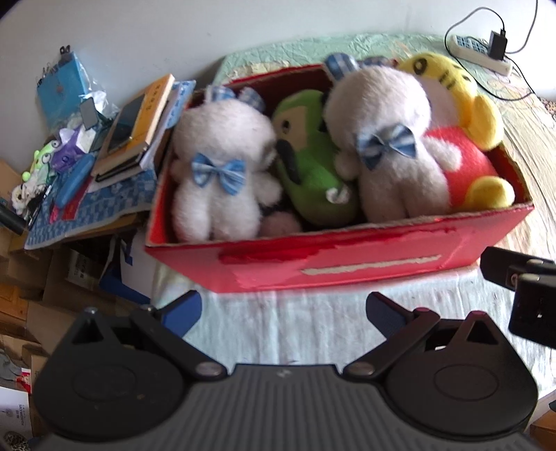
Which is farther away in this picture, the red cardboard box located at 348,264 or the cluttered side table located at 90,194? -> cluttered side table
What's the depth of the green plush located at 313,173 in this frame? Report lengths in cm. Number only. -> 18.2
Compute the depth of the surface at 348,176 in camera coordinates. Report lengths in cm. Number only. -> 17.6
